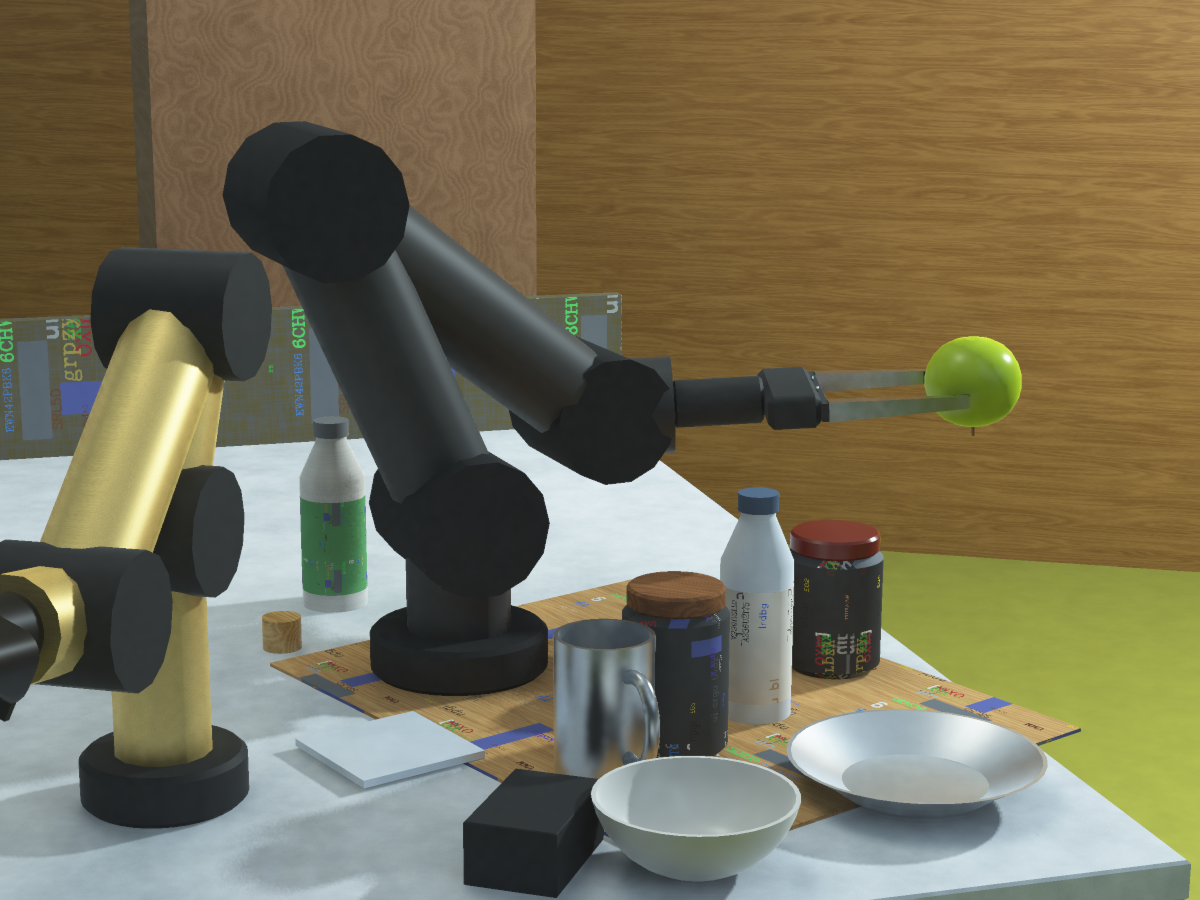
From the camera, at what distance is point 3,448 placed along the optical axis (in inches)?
94.64

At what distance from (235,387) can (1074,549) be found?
2294 mm

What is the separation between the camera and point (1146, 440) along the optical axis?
13.858 feet

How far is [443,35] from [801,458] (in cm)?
178.6

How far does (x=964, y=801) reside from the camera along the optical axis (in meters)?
1.409

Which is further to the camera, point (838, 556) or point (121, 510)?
point (838, 556)

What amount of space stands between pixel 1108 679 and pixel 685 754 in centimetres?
227.0

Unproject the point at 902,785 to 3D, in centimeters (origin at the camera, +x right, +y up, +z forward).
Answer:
(20.5, -22.7, 148.7)

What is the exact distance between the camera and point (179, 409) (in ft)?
4.547

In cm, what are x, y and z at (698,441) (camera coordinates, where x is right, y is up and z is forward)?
(19.9, 1.7, 443.1)

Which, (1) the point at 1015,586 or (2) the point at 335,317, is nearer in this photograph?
(2) the point at 335,317

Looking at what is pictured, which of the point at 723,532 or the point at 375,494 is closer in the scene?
the point at 375,494

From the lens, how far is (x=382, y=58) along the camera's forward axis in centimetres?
278.5

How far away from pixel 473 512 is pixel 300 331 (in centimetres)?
87.5

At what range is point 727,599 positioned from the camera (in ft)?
5.252

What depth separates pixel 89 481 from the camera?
133.3cm

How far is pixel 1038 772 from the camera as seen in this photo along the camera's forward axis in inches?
57.52
